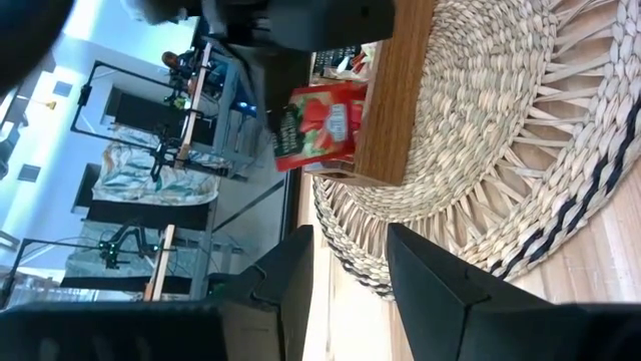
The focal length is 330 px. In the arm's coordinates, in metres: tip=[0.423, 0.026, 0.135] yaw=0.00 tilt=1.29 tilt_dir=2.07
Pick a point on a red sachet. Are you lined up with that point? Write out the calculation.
Red sachet: at (321, 124)
Where the gripper would land, going straight down: (568, 302)
Offset right in the picture ≈ -0.081 m
Offset up in the picture ≈ 0.154 m
Picture right, in the arm's axes = (cos(yaw), sin(yaw)) = (cos(0.00), sin(0.00)) = (1.000, 0.000)
Picture up, in the arm's axes = (-sin(yaw), cos(yaw)) = (0.000, 1.000)
Move = offset right × picture right + offset up × picture up = -0.081 × (1.000, 0.000) + 0.154 × (0.000, 1.000) = (-0.081, 0.154) m
Goal = tip + move = (0.423, 0.026) + (-0.081, 0.154) = (0.342, 0.180) m
Length of the move = √((-0.081)² + 0.154²) = 0.174 m
Lined up (within 0.02 m)? 0.174 ≥ 0.02, so no
